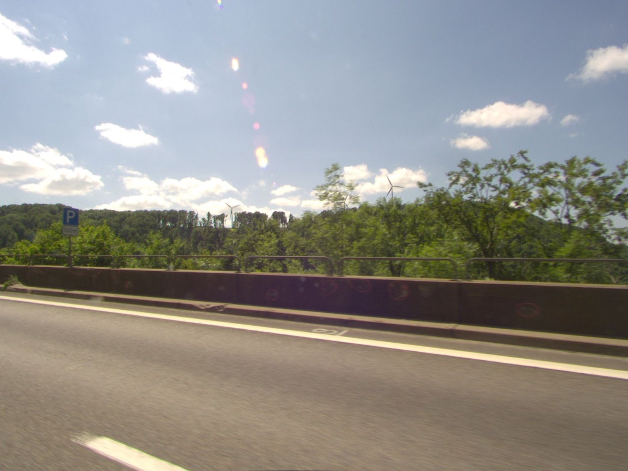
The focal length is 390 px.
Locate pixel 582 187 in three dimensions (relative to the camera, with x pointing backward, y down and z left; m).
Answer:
(-13.81, -1.57, -9.15)

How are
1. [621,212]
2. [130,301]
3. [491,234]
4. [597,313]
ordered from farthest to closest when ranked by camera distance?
1. [491,234]
2. [621,212]
3. [130,301]
4. [597,313]

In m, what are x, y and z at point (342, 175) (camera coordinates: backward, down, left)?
(-13.41, -1.99, -0.94)

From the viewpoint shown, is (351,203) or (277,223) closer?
(351,203)

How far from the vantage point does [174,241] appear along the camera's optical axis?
24.4 m

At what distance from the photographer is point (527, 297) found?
6456mm

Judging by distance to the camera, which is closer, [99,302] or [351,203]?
[99,302]

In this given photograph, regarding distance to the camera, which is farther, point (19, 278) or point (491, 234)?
point (491, 234)

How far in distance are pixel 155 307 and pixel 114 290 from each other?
280cm

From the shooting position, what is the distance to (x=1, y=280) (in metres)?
14.5

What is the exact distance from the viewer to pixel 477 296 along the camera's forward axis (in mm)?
6800

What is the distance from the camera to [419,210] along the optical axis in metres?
20.8

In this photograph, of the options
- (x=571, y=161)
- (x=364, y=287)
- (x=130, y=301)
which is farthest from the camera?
(x=571, y=161)

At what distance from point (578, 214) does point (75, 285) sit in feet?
52.7

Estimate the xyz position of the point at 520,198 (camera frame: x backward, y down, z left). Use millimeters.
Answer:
(-14197, -1266, -7290)

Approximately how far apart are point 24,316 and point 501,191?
54.2 ft

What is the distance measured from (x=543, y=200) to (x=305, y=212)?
328 inches

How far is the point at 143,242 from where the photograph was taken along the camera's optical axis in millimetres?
23680

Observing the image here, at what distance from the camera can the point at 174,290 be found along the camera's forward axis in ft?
33.4

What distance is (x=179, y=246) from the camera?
2410cm

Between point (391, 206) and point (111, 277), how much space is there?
610 inches

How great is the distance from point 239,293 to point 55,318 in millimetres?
4085

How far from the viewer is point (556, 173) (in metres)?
15.6
